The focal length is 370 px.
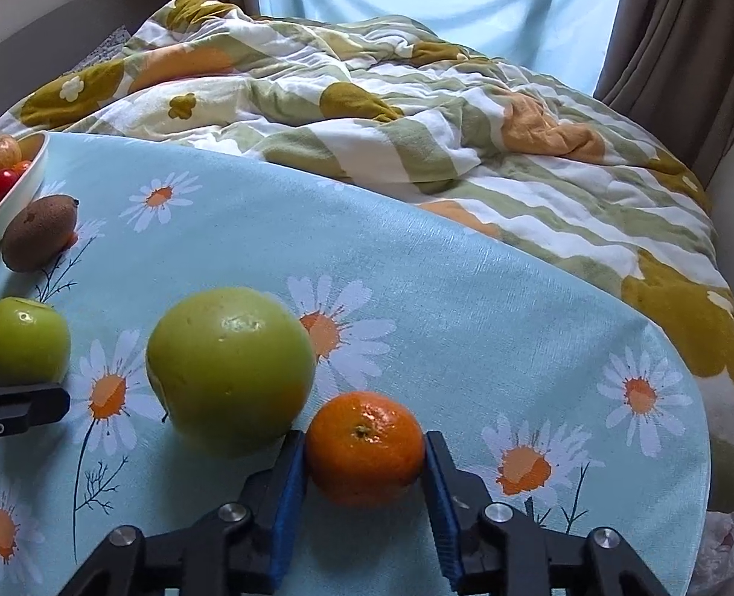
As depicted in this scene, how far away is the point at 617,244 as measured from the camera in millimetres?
377

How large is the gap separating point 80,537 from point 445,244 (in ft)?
0.701

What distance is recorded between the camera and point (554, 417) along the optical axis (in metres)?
0.129

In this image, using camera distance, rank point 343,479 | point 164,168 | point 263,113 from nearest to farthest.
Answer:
point 343,479, point 164,168, point 263,113

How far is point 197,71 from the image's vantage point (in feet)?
2.246

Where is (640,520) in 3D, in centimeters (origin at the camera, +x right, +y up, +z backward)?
(11.0, -8.3, -9.7)

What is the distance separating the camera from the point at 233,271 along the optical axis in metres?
0.167

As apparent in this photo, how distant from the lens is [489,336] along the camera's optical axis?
0.149 metres

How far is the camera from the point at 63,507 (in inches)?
3.84

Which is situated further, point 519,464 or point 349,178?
point 349,178

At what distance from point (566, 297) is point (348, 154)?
12.99 inches

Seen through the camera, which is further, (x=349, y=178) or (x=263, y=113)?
(x=263, y=113)

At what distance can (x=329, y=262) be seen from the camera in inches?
6.69

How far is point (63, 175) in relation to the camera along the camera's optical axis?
23.6 centimetres

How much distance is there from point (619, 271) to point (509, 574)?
15.16 inches

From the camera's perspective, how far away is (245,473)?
0.377 ft

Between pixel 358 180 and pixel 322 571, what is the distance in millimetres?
415

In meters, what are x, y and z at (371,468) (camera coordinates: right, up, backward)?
(0.001, -0.045, -0.091)

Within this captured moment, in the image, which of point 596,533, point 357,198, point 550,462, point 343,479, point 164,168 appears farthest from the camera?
point 164,168

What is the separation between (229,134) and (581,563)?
0.646 meters

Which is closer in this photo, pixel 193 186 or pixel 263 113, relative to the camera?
pixel 193 186

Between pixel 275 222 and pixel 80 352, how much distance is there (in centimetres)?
12.0

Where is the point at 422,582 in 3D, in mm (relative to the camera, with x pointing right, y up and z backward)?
(19, -92, -95)
